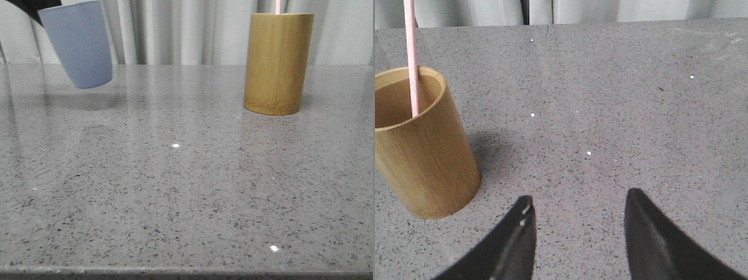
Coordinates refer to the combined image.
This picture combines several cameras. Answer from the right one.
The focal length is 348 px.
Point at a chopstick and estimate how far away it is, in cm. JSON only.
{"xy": [410, 36], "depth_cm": 30.6}
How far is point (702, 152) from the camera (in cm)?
40.0
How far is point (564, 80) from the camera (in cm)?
50.3
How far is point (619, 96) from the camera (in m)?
0.474
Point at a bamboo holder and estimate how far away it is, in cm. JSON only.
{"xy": [412, 145], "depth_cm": 27.3}
